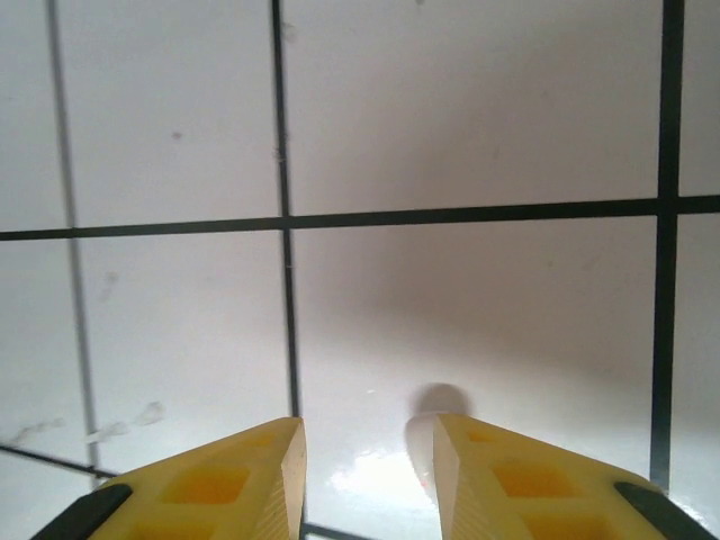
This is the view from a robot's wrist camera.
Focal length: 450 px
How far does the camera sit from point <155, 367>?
16.5 centimetres
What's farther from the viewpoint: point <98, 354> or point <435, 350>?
Point <98, 354>
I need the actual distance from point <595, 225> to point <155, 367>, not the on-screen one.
15.3 centimetres
